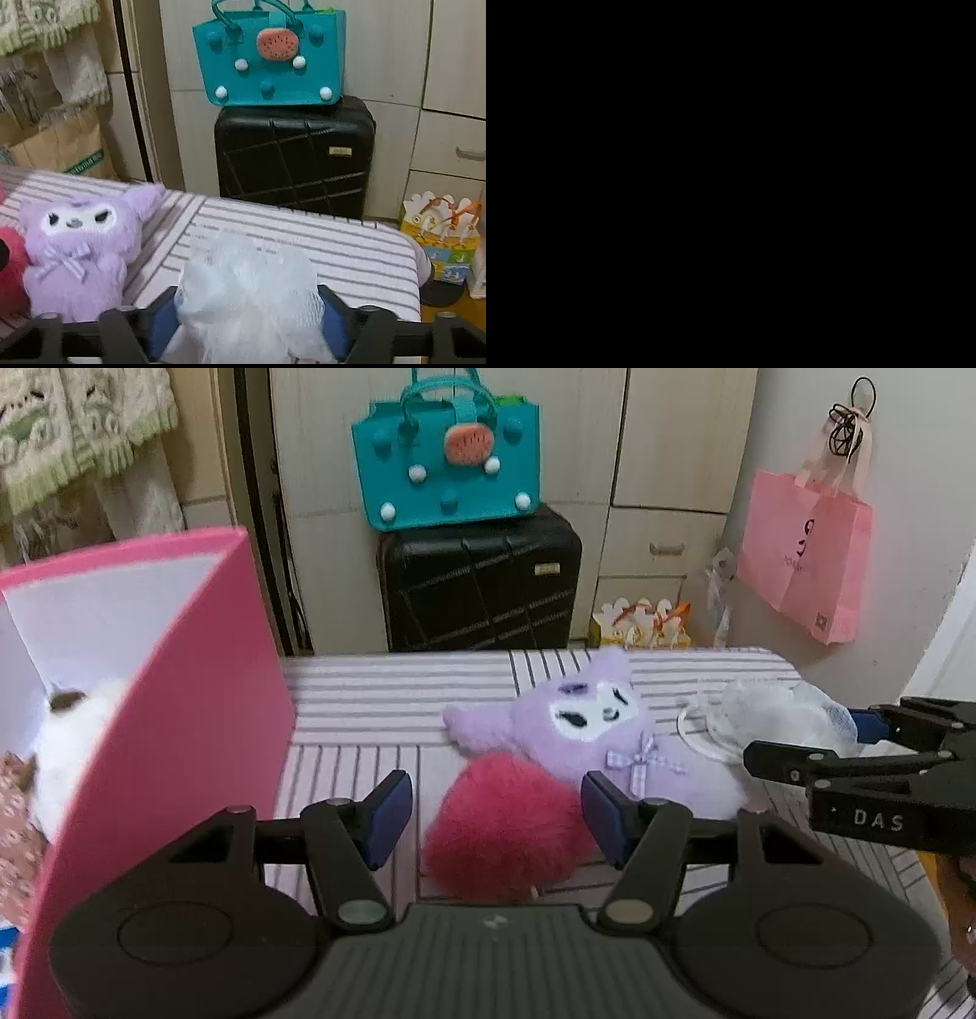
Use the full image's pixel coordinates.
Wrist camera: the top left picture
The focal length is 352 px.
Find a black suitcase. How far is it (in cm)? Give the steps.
Location: (295, 157)
Edges: (215, 138), (371, 159)
Size in the image = √((371 − 215)² + (159 − 138)²) = 157 px
Actual size ≈ 34.1 cm
Depth = focal length × actual size ÷ size in the image = 352 × 34.1 ÷ 157 = 76.5 cm
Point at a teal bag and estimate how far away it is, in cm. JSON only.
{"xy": [266, 59], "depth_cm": 64.8}
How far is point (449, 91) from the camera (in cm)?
74.9
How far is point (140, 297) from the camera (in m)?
0.19
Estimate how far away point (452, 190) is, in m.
0.91
